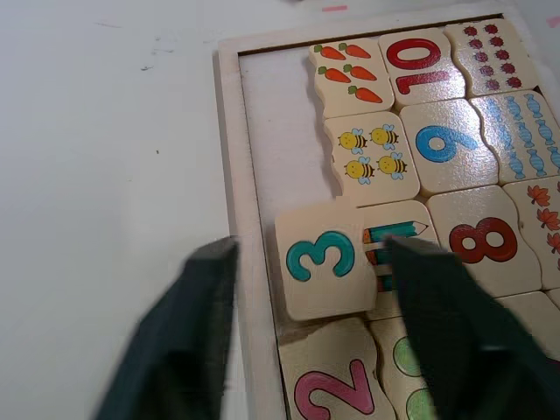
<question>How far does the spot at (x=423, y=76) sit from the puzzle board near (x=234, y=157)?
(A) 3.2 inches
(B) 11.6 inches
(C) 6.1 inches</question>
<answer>(A)</answer>
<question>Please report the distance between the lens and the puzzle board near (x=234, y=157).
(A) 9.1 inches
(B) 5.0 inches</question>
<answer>(B)</answer>
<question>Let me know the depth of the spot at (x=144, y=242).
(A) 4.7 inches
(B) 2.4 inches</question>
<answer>(A)</answer>
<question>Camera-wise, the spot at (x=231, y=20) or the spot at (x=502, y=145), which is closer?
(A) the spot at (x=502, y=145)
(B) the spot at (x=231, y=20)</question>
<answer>(A)</answer>
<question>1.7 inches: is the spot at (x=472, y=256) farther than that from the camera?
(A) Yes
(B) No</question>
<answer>(A)</answer>
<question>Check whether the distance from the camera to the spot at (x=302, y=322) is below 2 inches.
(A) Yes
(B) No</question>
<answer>(B)</answer>
